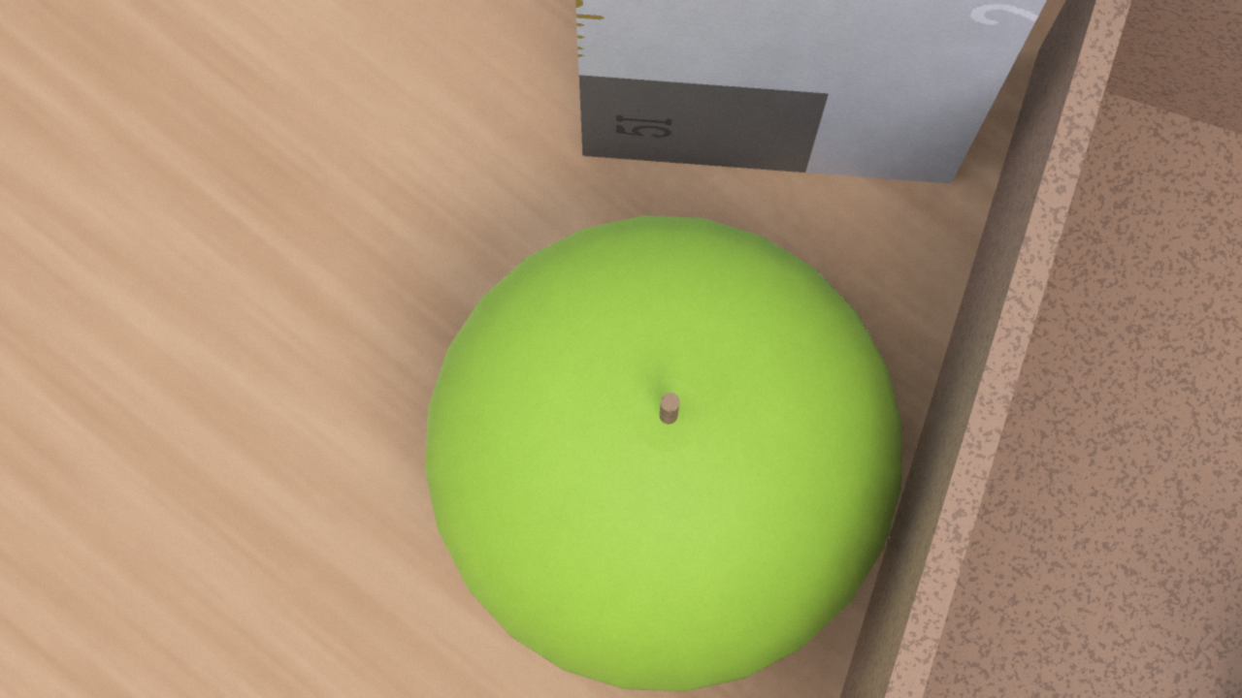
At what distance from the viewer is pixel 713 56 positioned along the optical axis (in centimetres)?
34.0

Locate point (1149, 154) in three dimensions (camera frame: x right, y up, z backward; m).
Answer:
(0.086, 0.032, -0.393)

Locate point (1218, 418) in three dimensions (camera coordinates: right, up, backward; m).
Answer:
(0.095, -0.011, -0.385)

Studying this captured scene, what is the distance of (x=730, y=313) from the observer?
329 millimetres

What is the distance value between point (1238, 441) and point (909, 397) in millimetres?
52

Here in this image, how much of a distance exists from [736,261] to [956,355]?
48 mm

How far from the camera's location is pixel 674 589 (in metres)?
0.325

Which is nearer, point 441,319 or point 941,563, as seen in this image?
point 941,563

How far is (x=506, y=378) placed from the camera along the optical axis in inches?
13.01

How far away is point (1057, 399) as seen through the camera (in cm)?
38.5

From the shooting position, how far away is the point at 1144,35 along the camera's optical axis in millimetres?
367

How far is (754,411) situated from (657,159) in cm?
8.1

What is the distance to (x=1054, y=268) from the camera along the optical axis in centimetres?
39.0

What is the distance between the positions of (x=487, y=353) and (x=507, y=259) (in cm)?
5.9

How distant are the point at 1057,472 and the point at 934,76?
7.6cm

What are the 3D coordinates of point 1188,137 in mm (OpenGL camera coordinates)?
(92, 34, -394)

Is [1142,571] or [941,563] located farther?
[1142,571]

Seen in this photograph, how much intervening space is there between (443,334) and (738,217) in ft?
0.169

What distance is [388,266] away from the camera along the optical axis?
392mm

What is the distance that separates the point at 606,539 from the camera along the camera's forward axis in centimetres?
32.3

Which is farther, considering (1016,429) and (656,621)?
(1016,429)
